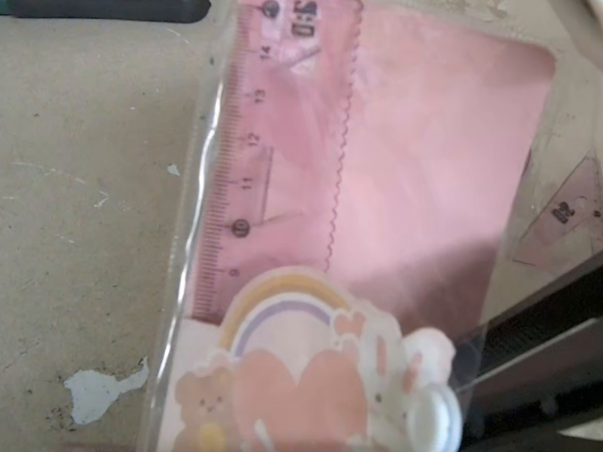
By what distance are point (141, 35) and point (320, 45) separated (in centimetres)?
26.2

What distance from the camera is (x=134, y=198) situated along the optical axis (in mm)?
281

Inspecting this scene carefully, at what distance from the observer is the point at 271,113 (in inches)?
4.57

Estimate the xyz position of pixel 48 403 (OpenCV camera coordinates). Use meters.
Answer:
(-0.094, 0.064, 0.226)

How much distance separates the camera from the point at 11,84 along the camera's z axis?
0.31 m

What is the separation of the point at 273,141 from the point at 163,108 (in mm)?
216

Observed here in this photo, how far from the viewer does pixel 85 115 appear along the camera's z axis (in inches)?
12.09

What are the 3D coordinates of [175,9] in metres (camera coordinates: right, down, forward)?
(-0.075, -0.130, 0.348)

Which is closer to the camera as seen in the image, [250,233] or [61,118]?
[250,233]

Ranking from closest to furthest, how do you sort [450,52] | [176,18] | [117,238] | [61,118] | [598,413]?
[598,413], [450,52], [117,238], [61,118], [176,18]

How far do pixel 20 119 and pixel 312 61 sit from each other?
235 millimetres

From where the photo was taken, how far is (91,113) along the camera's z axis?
0.31m

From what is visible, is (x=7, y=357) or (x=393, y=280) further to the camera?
(x=7, y=357)

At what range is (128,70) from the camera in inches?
12.94

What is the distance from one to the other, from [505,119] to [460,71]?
0.045ft

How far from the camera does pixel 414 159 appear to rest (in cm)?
10.7

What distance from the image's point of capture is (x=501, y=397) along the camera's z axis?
86 millimetres

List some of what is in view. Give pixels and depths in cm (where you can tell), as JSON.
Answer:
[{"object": "pouch", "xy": [315, 400]}, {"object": "pink ruler", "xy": [272, 143], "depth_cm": 11.6}, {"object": "pink set square", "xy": [562, 213], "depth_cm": 30.1}]
